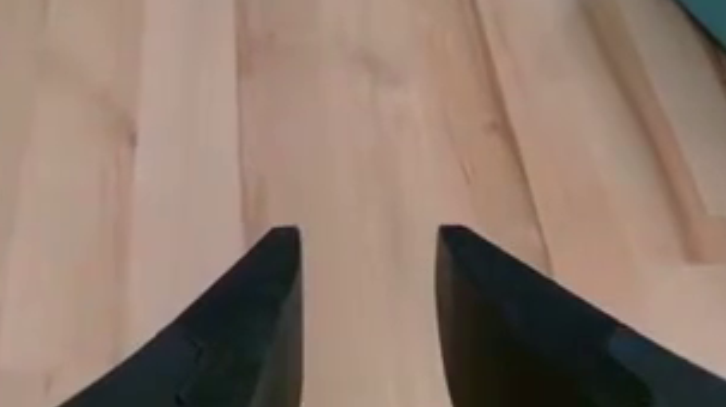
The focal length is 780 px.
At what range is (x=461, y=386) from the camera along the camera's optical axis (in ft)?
0.320

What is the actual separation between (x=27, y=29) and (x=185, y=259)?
0.142 meters

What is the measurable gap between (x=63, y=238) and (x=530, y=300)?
26.2cm

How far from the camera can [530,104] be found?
40.6 centimetres

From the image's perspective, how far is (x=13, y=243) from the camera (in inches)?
11.82

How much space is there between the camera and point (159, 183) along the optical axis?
330 mm

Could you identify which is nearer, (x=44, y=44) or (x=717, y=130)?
(x=44, y=44)

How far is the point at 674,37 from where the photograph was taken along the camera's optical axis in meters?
0.462

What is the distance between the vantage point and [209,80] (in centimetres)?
36.4

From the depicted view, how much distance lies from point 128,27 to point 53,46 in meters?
0.037

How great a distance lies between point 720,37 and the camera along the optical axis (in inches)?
17.92

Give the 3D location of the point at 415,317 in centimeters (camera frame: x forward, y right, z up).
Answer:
(32.9, 2.1, -4.6)

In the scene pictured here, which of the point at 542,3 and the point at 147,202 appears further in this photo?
the point at 542,3

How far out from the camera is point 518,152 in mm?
388

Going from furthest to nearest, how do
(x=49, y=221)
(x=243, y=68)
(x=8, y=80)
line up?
(x=243, y=68) > (x=8, y=80) > (x=49, y=221)

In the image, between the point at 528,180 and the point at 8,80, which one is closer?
the point at 8,80

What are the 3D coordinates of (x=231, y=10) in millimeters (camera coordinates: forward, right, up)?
(389, -68, 100)

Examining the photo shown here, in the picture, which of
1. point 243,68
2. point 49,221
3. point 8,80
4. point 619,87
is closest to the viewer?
point 49,221

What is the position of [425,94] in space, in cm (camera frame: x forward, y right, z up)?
(39.2, 3.1, 5.6)

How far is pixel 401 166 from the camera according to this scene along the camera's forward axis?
0.366 m

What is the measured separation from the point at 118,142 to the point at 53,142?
1.08 inches

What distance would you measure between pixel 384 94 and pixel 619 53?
14.9 centimetres
